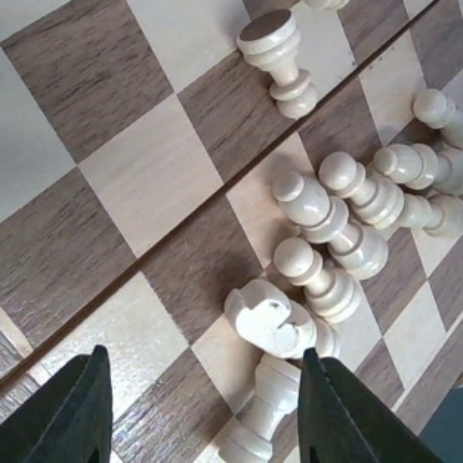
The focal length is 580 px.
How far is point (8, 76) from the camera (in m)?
0.118
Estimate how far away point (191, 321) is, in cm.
15.2
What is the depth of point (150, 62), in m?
0.137
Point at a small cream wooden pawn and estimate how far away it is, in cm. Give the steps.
Position in the image: (268, 42)
Opposite edges: (259, 19), (311, 110)
Apparent span = √((311 - 259)² + (110 - 19)²) = 105 px
Actual span ≈ 2.8 cm
Distance = focal length × actual span / apparent span = 580 × 2.8 / 105 = 15.5 cm
